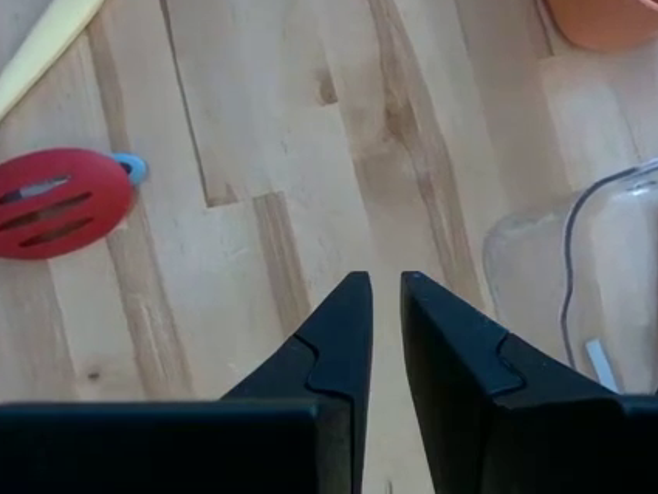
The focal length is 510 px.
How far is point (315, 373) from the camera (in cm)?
6.4
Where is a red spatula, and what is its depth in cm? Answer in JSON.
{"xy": [17, 223], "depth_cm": 25.1}
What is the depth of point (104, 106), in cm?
28.2
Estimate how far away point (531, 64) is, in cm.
32.1
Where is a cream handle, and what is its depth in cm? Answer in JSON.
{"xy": [76, 3], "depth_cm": 27.4}
